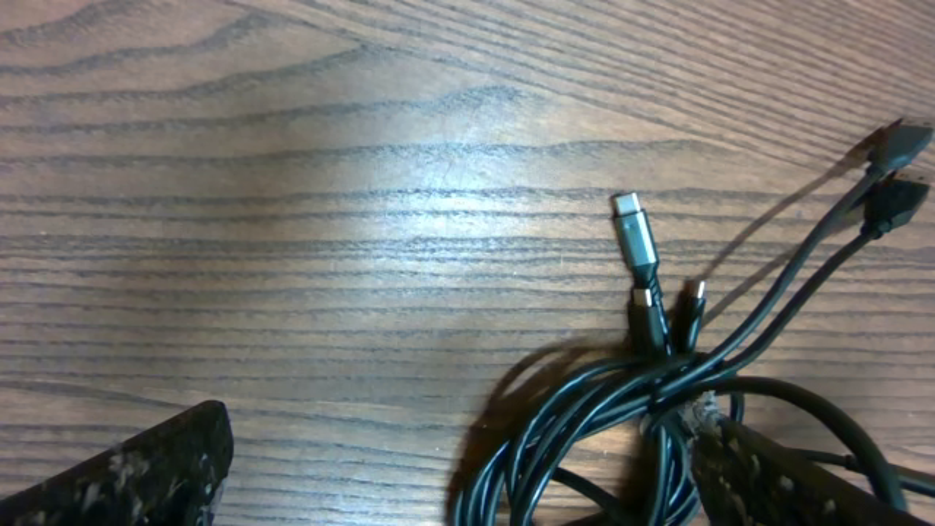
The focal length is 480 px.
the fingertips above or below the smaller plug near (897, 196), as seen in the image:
Below.
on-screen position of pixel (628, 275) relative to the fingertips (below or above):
Above.
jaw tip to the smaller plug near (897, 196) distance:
22.8cm.
